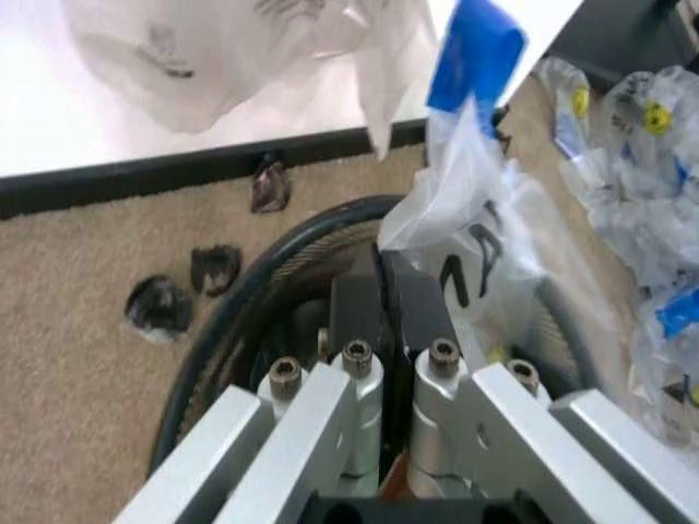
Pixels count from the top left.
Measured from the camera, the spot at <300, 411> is 72mm away.
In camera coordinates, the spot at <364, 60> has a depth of 361mm.
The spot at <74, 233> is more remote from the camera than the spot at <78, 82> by 97mm.
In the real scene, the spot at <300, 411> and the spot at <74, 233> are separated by 474mm, point to point.
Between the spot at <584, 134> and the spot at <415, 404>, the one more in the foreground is the spot at <415, 404>.
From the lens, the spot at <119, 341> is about 405mm away.
